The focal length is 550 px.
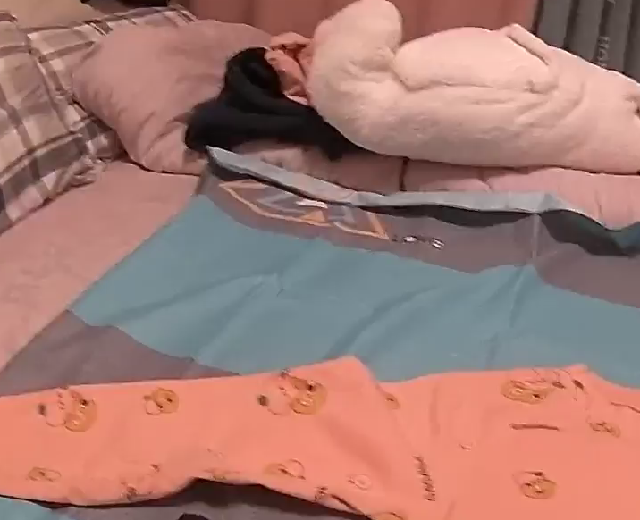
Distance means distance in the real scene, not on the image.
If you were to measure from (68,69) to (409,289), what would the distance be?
774mm

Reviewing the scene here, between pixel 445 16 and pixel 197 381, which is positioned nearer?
pixel 197 381

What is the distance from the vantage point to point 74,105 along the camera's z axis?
0.881 meters

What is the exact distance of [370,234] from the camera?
649 millimetres

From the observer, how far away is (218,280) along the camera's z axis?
532 mm

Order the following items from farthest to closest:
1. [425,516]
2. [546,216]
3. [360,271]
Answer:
[546,216]
[360,271]
[425,516]

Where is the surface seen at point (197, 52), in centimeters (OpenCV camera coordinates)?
(-24.6, -39.4, 97.6)

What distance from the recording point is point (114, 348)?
42.7cm

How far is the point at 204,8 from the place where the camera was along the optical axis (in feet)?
5.098

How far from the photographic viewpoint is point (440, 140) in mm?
676

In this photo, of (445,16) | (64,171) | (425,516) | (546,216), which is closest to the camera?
(425,516)

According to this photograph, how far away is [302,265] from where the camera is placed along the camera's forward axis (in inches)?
22.32

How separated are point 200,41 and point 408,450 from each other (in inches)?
36.42

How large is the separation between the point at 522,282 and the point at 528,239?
11.0 cm

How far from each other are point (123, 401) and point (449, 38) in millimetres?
625

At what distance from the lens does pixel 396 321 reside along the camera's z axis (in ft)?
1.519

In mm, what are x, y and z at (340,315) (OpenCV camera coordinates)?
(18, 49, 481)

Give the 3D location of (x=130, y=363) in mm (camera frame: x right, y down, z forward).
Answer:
(-153, 74, 413)

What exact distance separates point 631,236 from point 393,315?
1.175 feet

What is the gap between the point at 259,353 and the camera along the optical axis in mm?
429

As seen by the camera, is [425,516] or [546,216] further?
[546,216]

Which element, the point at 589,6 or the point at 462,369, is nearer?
the point at 462,369

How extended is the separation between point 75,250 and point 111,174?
279mm
